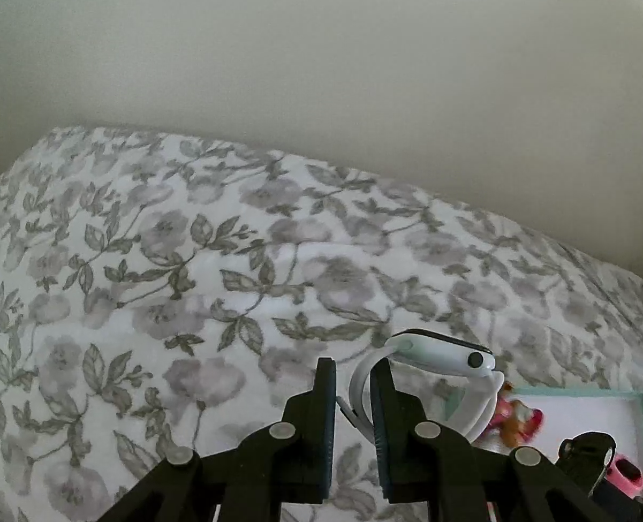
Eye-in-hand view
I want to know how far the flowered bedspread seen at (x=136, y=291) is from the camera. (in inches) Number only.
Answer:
11.5
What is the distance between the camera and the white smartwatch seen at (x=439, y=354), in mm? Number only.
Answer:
103
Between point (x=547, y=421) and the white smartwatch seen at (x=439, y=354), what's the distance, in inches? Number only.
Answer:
9.9
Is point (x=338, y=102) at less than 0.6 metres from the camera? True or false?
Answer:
True
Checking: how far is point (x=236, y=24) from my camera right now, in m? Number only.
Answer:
0.361
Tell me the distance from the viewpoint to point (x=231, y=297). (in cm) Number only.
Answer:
29.0
